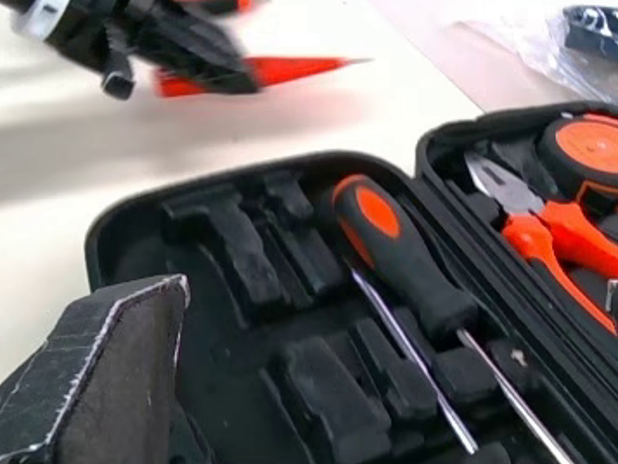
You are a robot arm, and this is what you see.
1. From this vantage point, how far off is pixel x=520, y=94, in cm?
42.3 centimetres
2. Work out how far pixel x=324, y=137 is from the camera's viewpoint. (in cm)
37.3 centimetres
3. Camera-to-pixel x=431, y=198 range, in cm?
28.8 centimetres
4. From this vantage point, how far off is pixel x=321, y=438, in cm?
21.1 centimetres
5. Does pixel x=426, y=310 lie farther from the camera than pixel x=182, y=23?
nope
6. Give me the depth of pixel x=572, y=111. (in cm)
34.7 centimetres
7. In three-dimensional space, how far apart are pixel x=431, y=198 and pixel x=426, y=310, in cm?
6.2 centimetres
